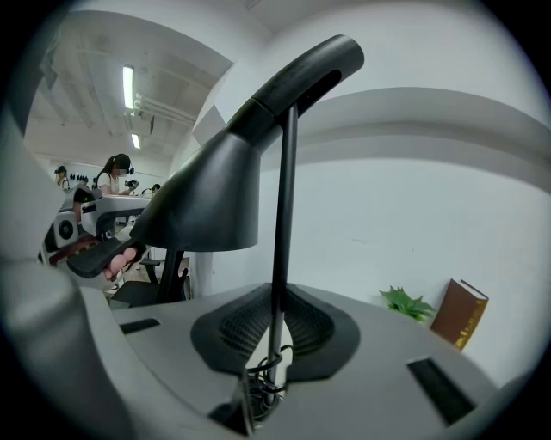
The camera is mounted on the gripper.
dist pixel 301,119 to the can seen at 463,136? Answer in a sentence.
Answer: I can't answer that: there isn't a can in the photo.
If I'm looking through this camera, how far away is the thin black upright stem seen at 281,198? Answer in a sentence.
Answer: The camera is 0.100m from the thin black upright stem seen at 281,198.
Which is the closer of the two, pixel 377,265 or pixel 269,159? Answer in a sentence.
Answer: The nearer one is pixel 377,265.
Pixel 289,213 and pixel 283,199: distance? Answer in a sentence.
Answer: That's roughly 0.012m.
